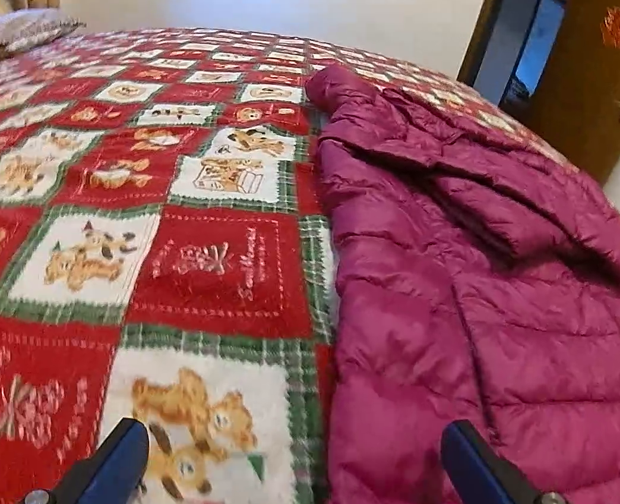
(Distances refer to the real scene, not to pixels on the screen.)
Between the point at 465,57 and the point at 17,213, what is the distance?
261.2cm

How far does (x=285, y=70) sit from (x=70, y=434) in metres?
0.624

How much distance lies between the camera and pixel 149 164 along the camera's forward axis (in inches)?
9.65

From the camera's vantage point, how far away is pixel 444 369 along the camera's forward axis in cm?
12.8

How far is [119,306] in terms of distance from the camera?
0.458ft

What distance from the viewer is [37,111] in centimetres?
32.1

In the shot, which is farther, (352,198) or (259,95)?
(259,95)

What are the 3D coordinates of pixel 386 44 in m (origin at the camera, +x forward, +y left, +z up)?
(1.972, -0.484, 1.317)

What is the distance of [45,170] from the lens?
0.218 m

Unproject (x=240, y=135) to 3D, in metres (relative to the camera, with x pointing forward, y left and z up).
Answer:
(0.309, 0.060, 0.106)

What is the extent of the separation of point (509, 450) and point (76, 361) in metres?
0.170

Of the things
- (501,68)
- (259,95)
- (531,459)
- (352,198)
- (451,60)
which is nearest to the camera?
(531,459)

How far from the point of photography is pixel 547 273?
0.202 meters

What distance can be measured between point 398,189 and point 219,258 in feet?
0.395

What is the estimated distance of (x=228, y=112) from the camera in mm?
355

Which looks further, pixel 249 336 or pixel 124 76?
pixel 124 76

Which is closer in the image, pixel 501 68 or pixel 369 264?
pixel 369 264

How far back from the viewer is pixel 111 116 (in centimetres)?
31.5

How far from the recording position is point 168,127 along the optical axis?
0.997ft

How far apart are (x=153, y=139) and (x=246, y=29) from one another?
6.440 ft

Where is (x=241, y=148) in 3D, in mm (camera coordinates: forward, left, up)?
(286, 55, 87)

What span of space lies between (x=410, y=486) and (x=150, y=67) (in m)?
0.633

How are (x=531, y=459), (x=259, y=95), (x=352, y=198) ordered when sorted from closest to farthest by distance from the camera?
(x=531, y=459) < (x=352, y=198) < (x=259, y=95)
